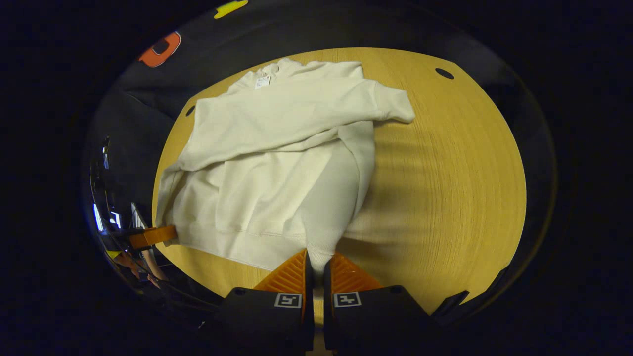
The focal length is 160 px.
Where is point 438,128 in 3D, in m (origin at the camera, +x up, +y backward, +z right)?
(0.100, -0.190, 0.200)

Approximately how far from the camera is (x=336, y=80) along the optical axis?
0.251 metres

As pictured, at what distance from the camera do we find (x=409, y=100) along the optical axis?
21.4cm

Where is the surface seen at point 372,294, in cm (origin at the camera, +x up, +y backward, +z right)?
(-6.9, -6.1, 3.0)

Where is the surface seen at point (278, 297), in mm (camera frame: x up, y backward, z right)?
(-70, -62, -21)

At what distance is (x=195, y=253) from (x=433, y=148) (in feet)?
1.698

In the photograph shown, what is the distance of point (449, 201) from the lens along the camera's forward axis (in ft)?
0.533

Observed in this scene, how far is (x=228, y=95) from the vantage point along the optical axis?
12.88 inches

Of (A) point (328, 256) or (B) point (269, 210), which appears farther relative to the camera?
(B) point (269, 210)

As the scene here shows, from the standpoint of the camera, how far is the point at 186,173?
0.900 feet

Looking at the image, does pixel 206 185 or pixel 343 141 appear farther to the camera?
pixel 206 185

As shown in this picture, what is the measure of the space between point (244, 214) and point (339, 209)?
153 mm

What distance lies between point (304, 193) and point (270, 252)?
0.361ft

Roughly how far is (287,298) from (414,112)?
308mm

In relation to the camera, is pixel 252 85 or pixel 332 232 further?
pixel 252 85

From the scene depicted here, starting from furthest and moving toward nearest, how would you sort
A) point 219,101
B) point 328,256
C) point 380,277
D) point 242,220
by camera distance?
point 219,101
point 242,220
point 380,277
point 328,256

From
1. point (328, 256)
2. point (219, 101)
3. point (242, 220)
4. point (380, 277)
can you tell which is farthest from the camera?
point (219, 101)

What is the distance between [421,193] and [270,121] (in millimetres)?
272

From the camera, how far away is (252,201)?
0.222 m

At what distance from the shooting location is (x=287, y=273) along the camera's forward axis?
9.7 cm

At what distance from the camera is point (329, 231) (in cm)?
13.8

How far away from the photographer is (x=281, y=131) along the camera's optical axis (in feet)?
0.788

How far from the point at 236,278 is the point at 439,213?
1.176 feet
